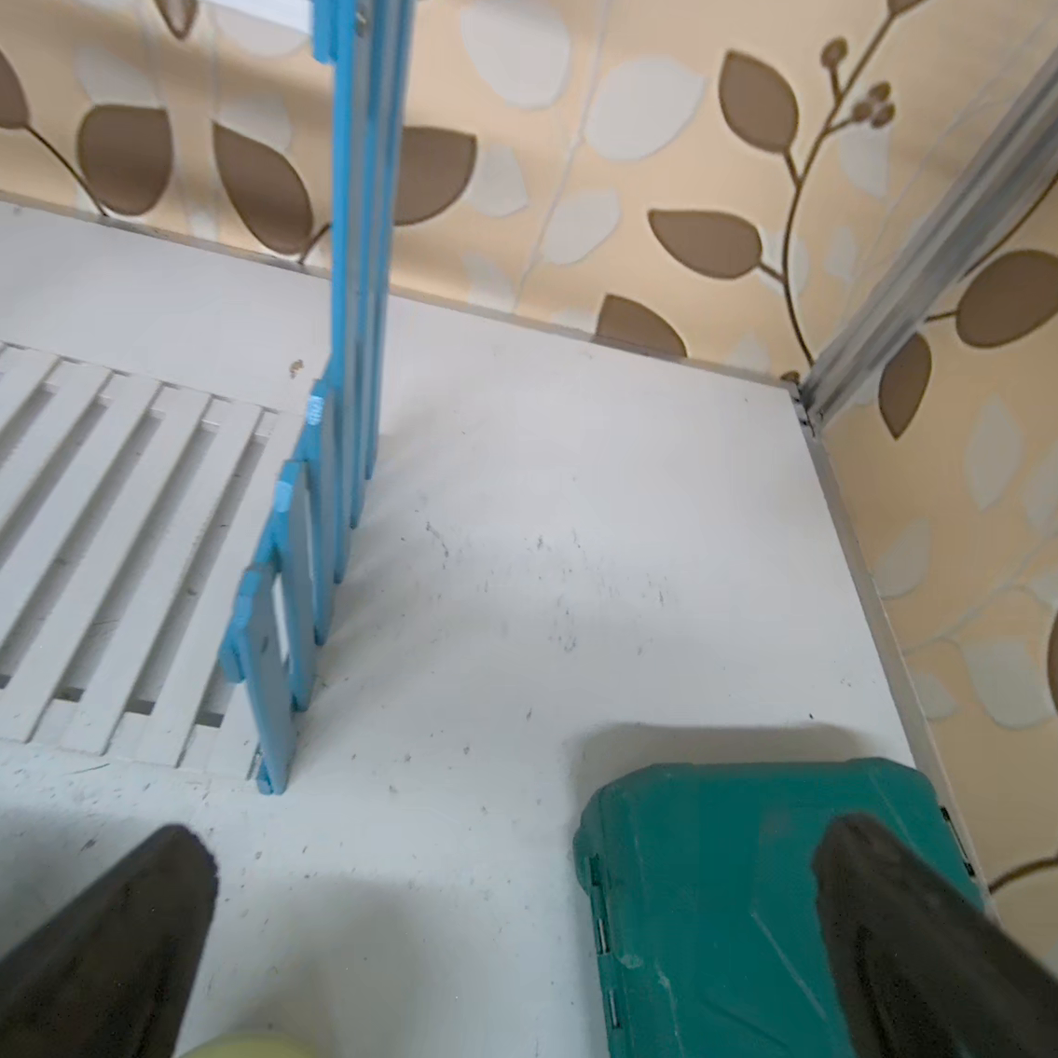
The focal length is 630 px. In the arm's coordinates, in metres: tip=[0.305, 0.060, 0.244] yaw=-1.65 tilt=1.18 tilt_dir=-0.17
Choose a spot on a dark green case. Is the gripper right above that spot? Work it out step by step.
Dark green case: pixel (698, 841)
Going straight down, the gripper lands at: (383, 1003)
Error right in the image ≈ 0.131 m
Error up in the image ≈ 0.057 m
Image right, in the arm's axes = (cos(yaw), sin(yaw)) = (cos(-1.65), sin(-1.65)) = (-0.079, -0.997)
Image up, in the arm's axes = (-sin(yaw), cos(yaw)) = (0.997, -0.079)
Move = error right × image right + error up × image up = 0.131 × (-0.079, -0.997) + 0.057 × (0.997, -0.079) = (0.046, -0.135) m
Target = tip + move = (0.305, 0.060) + (0.046, -0.135) = (0.351, -0.075) m
Distance to move = √(0.046² + (-0.135)²) = 0.143 m
Lined up (within 0.02 m)? 0.143 ≥ 0.02, so no
